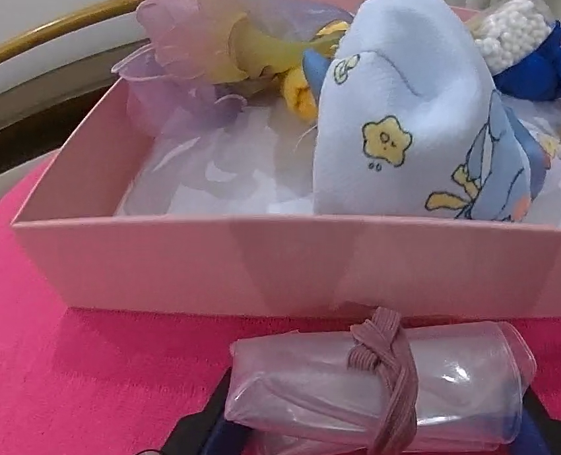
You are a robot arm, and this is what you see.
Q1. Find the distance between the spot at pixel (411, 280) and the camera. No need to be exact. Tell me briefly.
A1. The spot at pixel (411, 280) sits 12 cm from the camera.

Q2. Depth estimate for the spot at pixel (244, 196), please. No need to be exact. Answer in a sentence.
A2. From the lens, the spot at pixel (244, 196) is about 19 cm away.

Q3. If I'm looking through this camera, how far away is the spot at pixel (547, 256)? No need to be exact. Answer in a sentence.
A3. Along the camera's viewing axis, the spot at pixel (547, 256) is 10 cm out.

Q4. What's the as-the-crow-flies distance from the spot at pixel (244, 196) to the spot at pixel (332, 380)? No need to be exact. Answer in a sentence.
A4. The straight-line distance between the spot at pixel (244, 196) and the spot at pixel (332, 380) is 11 cm.

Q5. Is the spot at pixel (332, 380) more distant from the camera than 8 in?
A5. no

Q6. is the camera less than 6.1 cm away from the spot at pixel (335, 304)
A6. no

